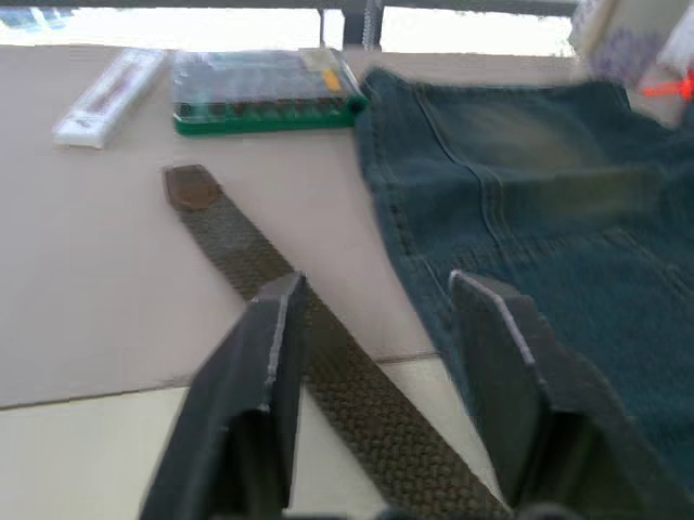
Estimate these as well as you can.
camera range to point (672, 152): 0.340 meters
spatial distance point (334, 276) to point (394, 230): 0.051 meters
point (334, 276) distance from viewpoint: 0.241 meters
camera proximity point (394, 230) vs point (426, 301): Point (426, 301)
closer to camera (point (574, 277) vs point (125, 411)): Point (125, 411)
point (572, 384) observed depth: 0.062 meters
